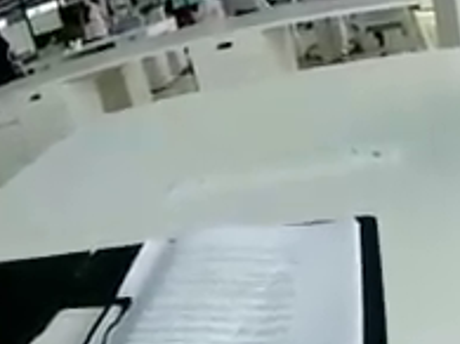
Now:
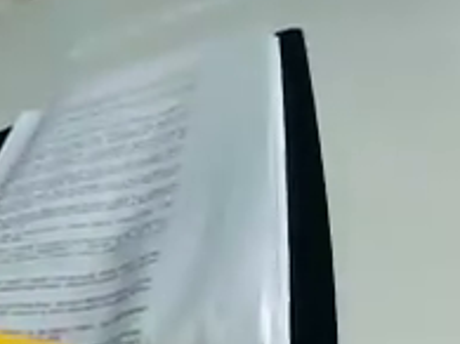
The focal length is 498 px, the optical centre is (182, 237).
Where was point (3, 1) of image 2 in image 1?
[76, 97]
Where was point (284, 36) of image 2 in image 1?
[363, 221]
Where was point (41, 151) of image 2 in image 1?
[173, 279]
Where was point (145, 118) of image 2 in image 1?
[257, 272]
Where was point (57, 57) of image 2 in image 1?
[161, 188]
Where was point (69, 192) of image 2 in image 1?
[202, 318]
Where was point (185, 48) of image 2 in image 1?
[281, 213]
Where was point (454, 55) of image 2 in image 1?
out of view
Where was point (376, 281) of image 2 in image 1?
out of view
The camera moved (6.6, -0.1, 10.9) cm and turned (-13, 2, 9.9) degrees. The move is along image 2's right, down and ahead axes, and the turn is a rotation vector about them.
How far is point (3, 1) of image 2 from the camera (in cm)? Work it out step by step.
In image 1: (76, 97)
Lens distortion: too large to triangulate
Depth by eye ≈ 239.9 cm
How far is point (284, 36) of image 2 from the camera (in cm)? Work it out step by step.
In image 1: (363, 221)
Lens distortion: too large to triangulate
Depth by eye ≈ 32.0 cm
